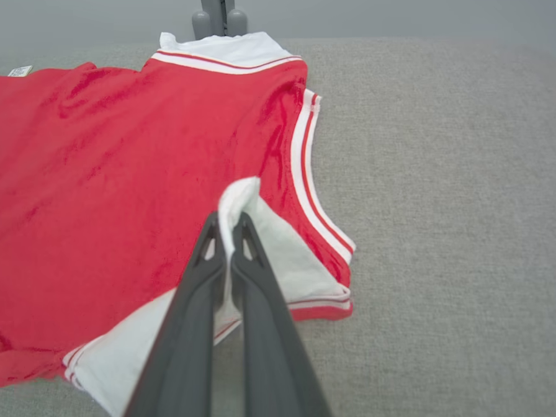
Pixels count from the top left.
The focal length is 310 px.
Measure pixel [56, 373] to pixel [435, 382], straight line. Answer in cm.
Around 23.8 cm.
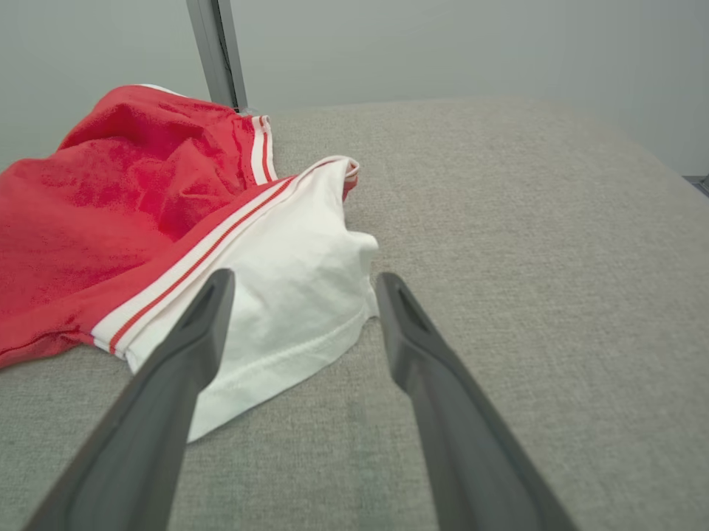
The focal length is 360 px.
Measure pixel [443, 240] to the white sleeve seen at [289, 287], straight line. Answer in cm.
Around 11.3 cm.
